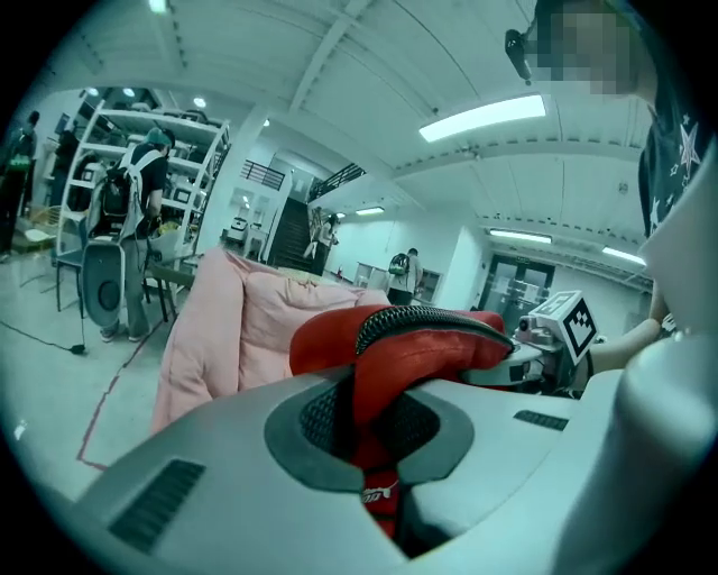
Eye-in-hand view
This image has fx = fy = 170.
Compared with the spot at (397,198), is the spot at (341,198) closer to the camera? (yes/no)
=> No
Not the pixel distance, the real one: how far is the spot at (341,198) from the spot at (367,157) (metres)?
=> 2.53 m
Find the distance between the spot at (430,259) and the spot at (419,178). I need it in metres.
=> 1.65 m
